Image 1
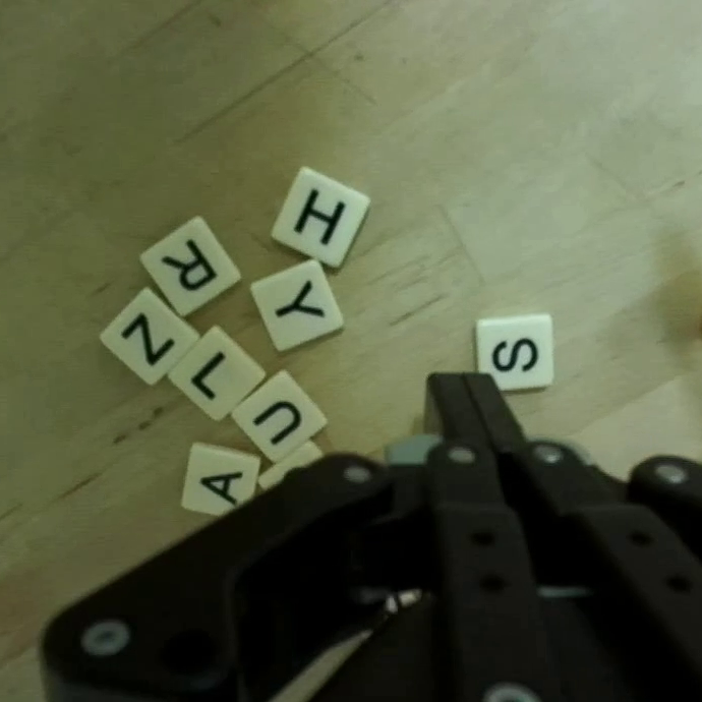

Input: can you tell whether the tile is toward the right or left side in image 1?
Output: left
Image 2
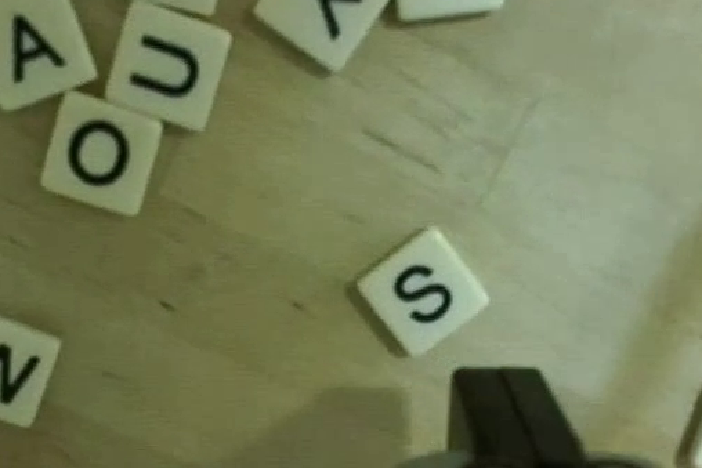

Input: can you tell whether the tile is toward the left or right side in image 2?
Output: left
